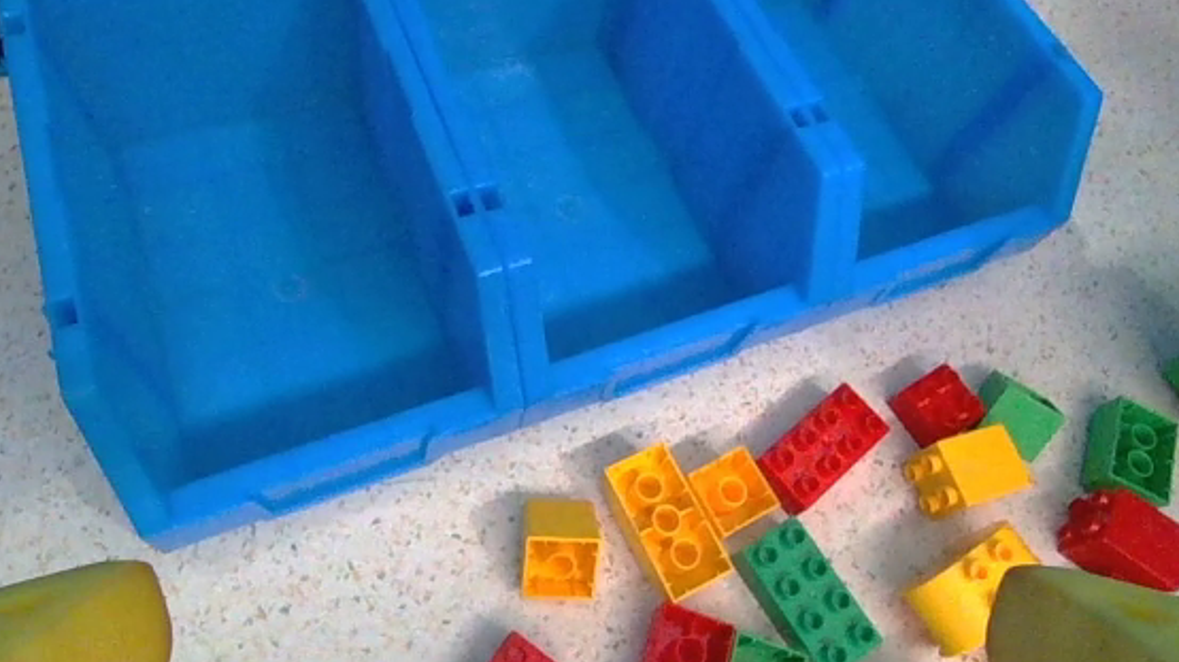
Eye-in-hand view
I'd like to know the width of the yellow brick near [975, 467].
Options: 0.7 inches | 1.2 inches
1.2 inches
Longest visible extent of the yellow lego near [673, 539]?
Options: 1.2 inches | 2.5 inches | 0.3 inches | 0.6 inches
2.5 inches
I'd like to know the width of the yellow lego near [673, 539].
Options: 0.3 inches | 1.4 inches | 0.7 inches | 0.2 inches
1.4 inches
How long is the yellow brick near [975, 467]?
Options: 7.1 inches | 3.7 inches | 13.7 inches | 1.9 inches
1.9 inches
